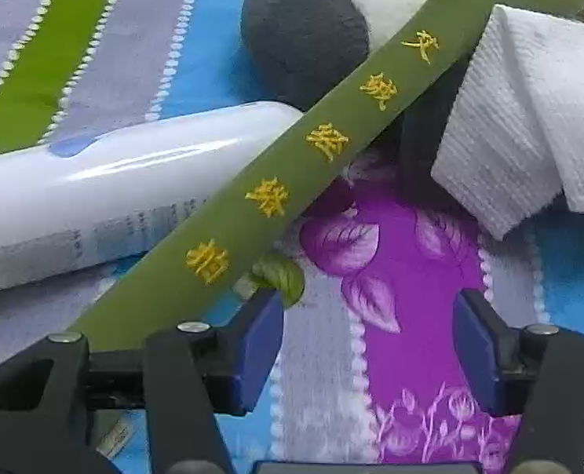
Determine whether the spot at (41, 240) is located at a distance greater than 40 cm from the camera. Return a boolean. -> False
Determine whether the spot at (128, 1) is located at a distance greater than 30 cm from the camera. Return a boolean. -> True
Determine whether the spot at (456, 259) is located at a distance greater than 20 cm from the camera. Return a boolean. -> True
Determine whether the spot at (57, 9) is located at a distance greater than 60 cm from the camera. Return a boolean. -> False
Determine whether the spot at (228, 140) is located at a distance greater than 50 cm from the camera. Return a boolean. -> False
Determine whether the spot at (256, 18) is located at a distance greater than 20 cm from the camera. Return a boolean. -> True
